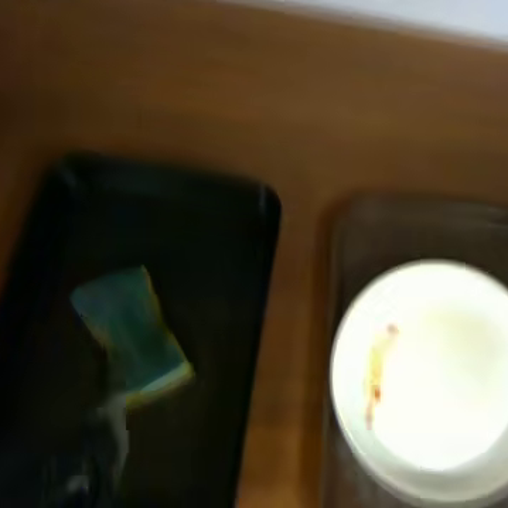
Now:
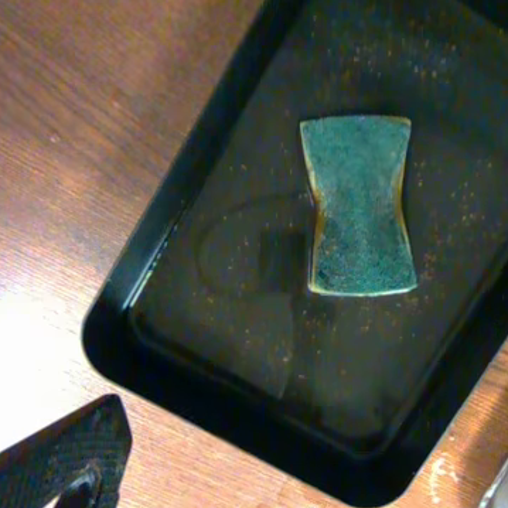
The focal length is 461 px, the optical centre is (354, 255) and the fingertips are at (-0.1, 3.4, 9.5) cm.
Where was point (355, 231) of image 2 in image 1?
[128, 347]
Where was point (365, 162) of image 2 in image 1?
[120, 301]
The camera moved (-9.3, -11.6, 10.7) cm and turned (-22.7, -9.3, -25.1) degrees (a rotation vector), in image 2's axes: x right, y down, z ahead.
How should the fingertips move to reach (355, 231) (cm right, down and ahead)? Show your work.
Same point in image 1: (128, 347)
Lens distortion: small
With the camera's turn undone = (128, 347) rotated by (22.7, 9.3, 25.1) degrees = (229, 80)
Shift in y = 80 - 231 = -151 px
Pixels from centre = 80 - 255 = -175 px
Depth = (focal length * move down - pixels from centre * move ahead) / shift = (461 * (-11.6) - (-175) * 10.7) / (-151) = (-5347.6 - (-1872.5)) / (-151) = -3475.1 / (-151) = 23.0 cm
Right of the camera = (x - centre x) * depth / focal length = (355 - 354) * 23.0 / 461 = 0.0 cm
Down from the camera = (y - centre y) * depth / focal length = (231 - 255) * 23.0 / 461 = -1.2 cm
Offset = (right, down, depth) - fingertips = (0.0, -1.2, 23.0) - (-0.1, 3.4, 9.5) = (0.1, -4.6, 13.5) cm
Would closing now pinch that exact spot? no
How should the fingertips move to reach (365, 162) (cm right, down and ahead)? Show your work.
Same point in image 1: (120, 301)
Lens distortion: small
With the camera's turn undone = (120, 301) rotated by (22.7, 9.3, 25.1) degrees = (235, 31)
Shift in y = 31 - 162 = -131 px
Pixels from centre = 31 - 255 = -224 px
Depth = (focal length * move down - pixels from centre * move ahead) / shift = (461 * (-11.6) - (-224) * 10.7) / (-131) = (-5347.6 - (-2396.8)) / (-131) = -2950.8 / (-131) = 22.5 cm
Right of the camera = (x - centre x) * depth / focal length = (365 - 354) * 22.5 / 461 = 0.5 cm
Down from the camera = (y - centre y) * depth / focal length = (162 - 255) * 22.5 / 461 = -4.5 cm
Offset = (right, down, depth) - fingertips = (0.5, -4.5, 22.5) - (-0.1, 3.4, 9.5) = (0.6, -7.9, 13.0) cm
Would closing now pinch that exact spot? no
